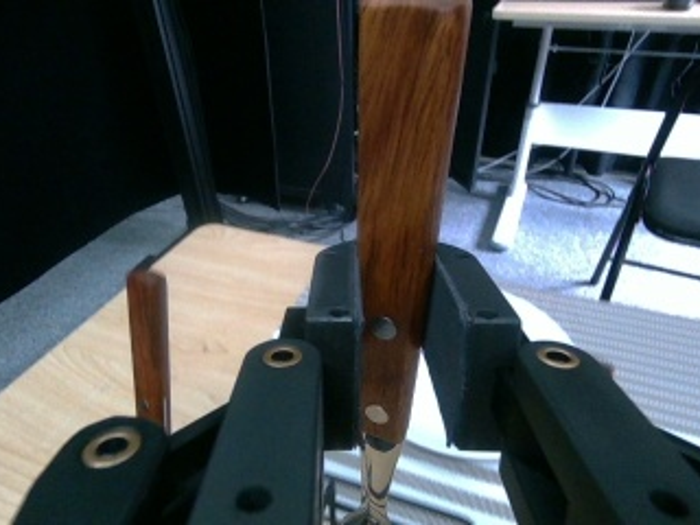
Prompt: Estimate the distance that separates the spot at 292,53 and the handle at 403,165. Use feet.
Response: Going straight from the spot at 292,53 to the handle at 403,165 covers 4.8ft.

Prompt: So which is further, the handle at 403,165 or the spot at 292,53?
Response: Of the handle at 403,165 and the spot at 292,53, the one farther from the camera is the spot at 292,53.

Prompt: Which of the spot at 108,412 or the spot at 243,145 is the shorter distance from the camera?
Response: Looking at the spot at 108,412 and the spot at 243,145, the camera sits closer to the spot at 108,412.

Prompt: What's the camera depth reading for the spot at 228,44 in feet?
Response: The spot at 228,44 has a depth from the camera of 4.4ft.

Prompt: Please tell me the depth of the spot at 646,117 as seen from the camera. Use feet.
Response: The range from the camera to the spot at 646,117 is 5.1ft.

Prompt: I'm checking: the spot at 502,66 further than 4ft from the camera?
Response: Yes.

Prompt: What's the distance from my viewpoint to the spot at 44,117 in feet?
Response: The spot at 44,117 appears at a camera distance of 3.8ft.

